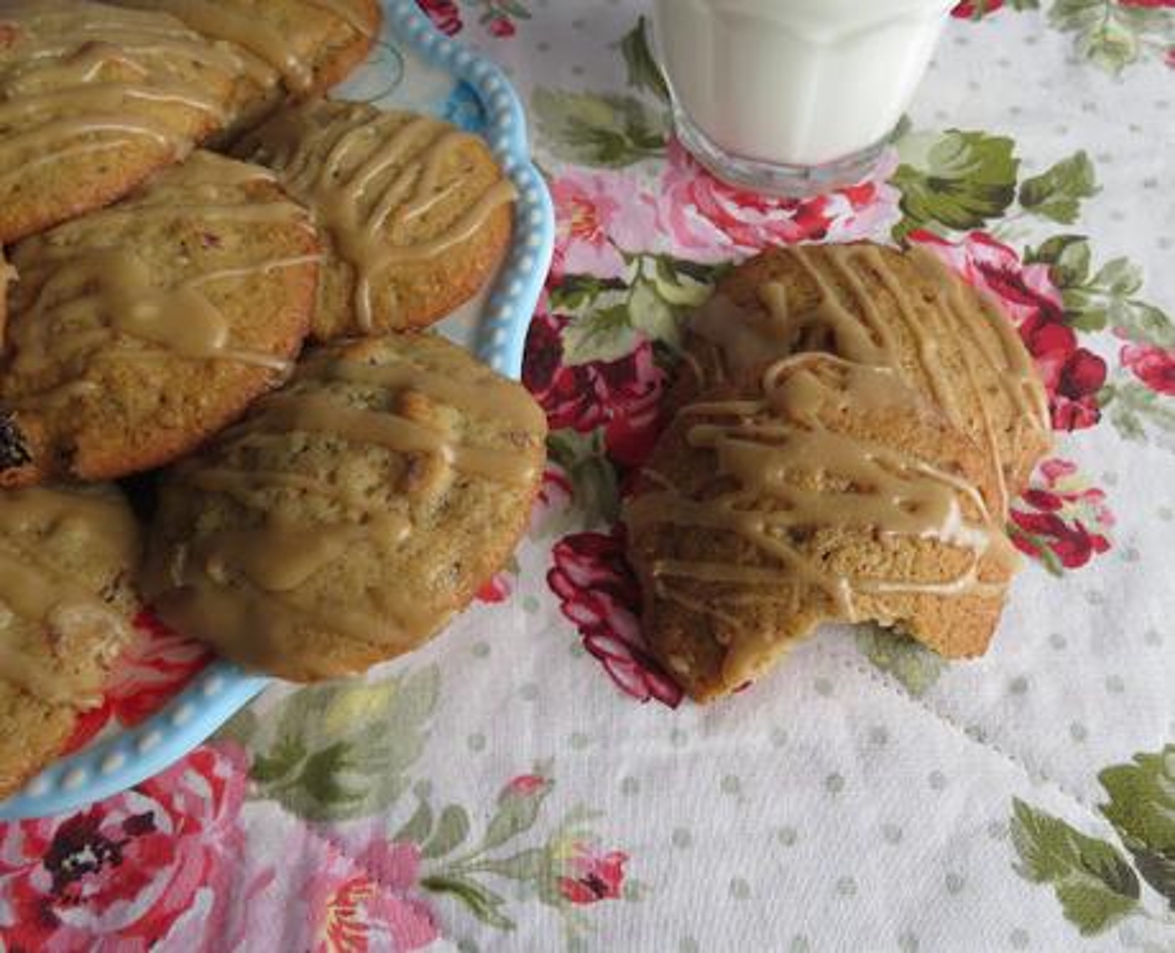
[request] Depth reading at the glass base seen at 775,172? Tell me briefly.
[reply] Close to 467mm.
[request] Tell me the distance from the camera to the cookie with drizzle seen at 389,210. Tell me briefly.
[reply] Somewhere near 400mm.
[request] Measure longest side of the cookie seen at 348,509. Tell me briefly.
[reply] Roughly 79mm at its longest.
